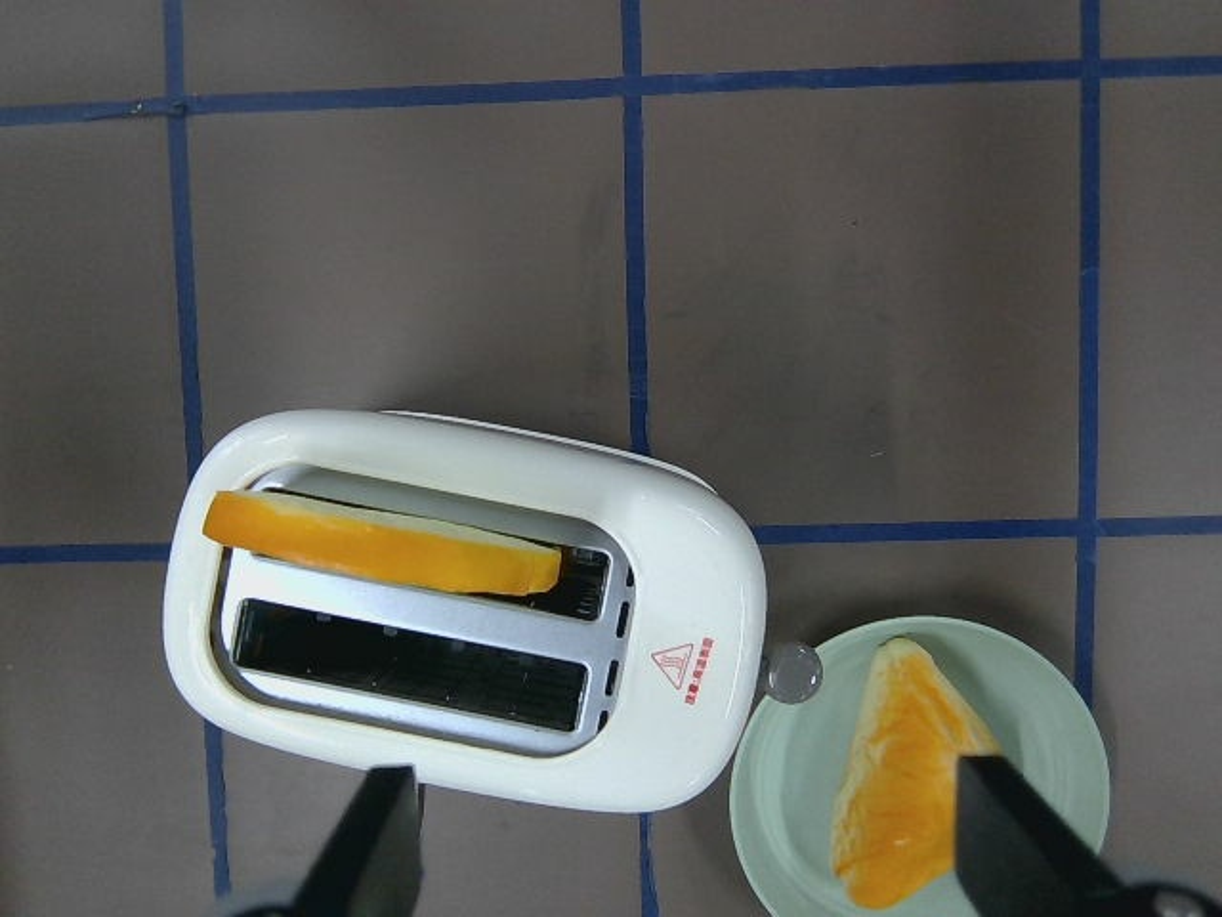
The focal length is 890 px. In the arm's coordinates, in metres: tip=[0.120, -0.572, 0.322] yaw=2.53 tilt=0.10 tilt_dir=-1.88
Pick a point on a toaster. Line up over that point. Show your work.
Toaster: at (669, 554)
Spot straight below the gripper: (662, 609)
Gap right in the image: about 0.003 m
Gap up in the image: about 0.020 m
Image right, in the arm's axes = (cos(yaw), sin(yaw)) = (cos(2.53), sin(2.53)) = (-0.819, 0.574)
Image up, in the arm's axes = (-sin(yaw), cos(yaw)) = (-0.574, -0.819)
Move = gap right * image right + gap up * image up = 0.003 * (-0.819, 0.574) + 0.020 * (-0.574, -0.819) = (-0.014, -0.015) m
Target = tip + move = (0.120, -0.572) + (-0.014, -0.015) = (0.106, -0.587) m
Length of the move = sqrt((-0.014)^2 + (-0.015)^2) = 0.021 m
Lined up already (within 0.02 m)? 0.021 >= 0.02, so no
